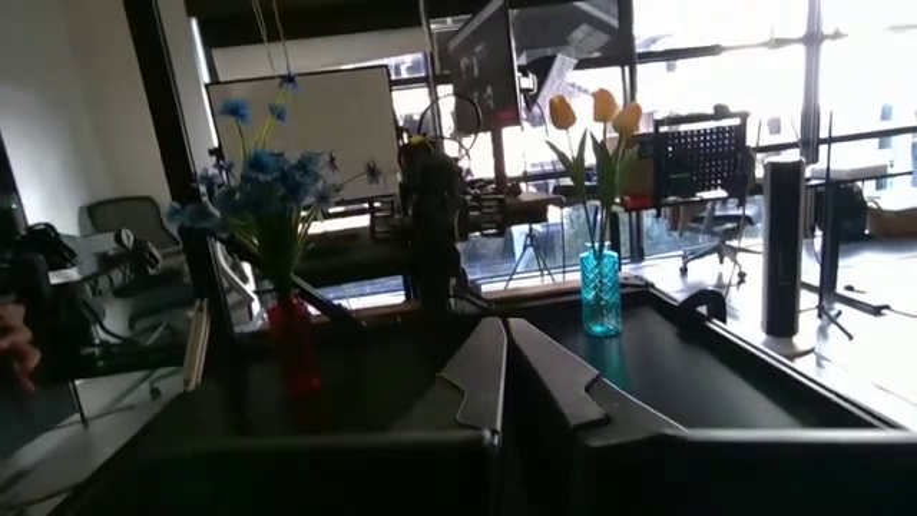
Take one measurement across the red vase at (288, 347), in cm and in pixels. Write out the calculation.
Actual span ≈ 5.2 cm
Edge pixels: (274, 350), (314, 343)
Apparent span = √((314 − 274)² + (350 − 343)²) = 41 px
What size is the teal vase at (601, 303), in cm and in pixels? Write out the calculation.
Actual span ≈ 12.6 cm
Edge pixels: (598, 250), (603, 336)
Apparent span = √((603 − 598)² + (336 − 250)²) = 86 px
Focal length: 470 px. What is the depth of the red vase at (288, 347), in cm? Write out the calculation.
Depth = focal length × actual span / apparent span = 470 × 5.2 / 41 = 59.6 cm
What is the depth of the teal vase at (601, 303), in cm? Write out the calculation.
Depth = focal length × actual span / apparent span = 470 × 12.6 / 86 = 68.9 cm
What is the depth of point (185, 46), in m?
3.184
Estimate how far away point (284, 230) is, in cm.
55.3
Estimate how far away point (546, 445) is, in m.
0.072
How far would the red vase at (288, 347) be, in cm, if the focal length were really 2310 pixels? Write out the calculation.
Depth = focal length × actual span / apparent span = 2310 × 5.2 / 41 = 293.0 cm
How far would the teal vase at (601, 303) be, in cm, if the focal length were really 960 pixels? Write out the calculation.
Depth = focal length × actual span / apparent span = 960 × 12.6 / 86 = 140.7 cm
